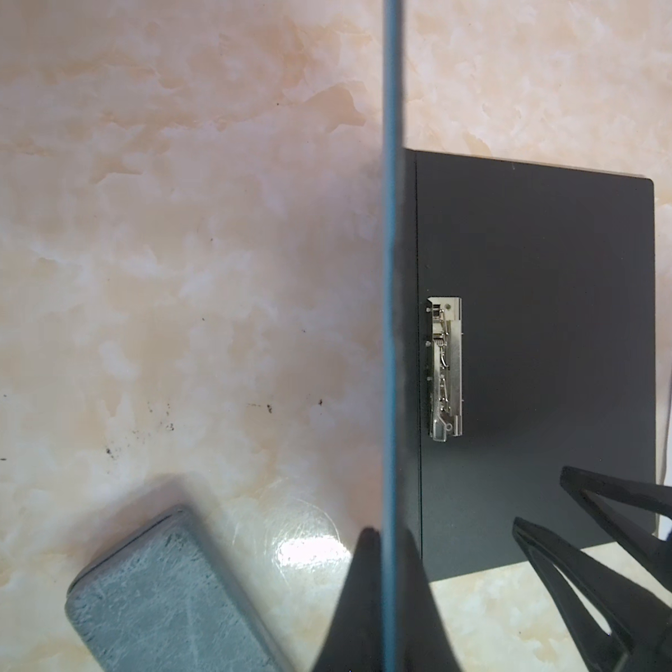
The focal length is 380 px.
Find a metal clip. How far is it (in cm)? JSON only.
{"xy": [447, 425], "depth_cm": 28.8}
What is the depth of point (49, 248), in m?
0.22
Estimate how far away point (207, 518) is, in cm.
24.4
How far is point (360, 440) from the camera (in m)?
0.27
